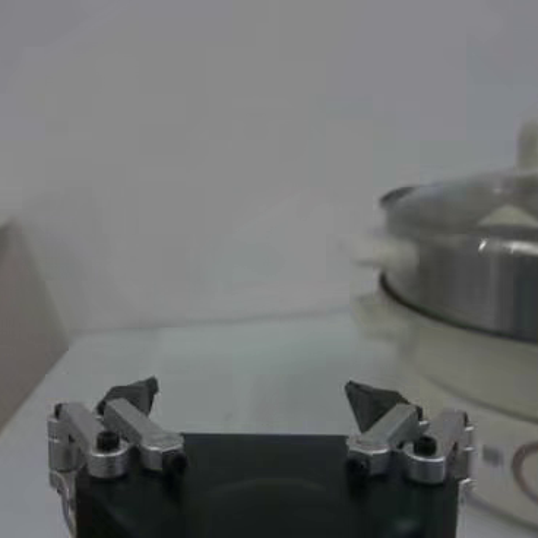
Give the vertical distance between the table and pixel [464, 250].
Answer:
19.5 centimetres
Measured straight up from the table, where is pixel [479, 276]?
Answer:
18.0 centimetres
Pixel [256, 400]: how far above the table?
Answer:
0.0 centimetres
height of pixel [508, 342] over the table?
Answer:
14.1 centimetres
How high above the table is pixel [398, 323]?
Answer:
13.0 centimetres
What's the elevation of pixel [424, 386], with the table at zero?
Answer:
8.1 centimetres
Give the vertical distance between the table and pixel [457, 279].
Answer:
17.5 centimetres
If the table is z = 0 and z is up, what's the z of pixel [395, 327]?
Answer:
12.7 centimetres
